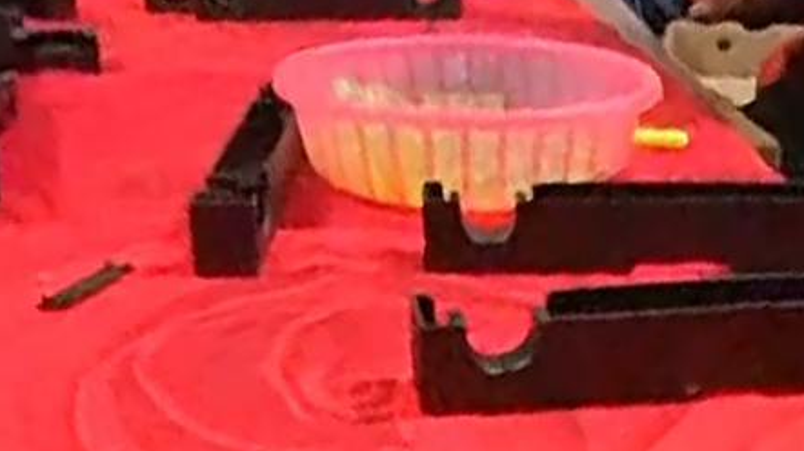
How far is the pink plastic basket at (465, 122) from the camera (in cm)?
62.2
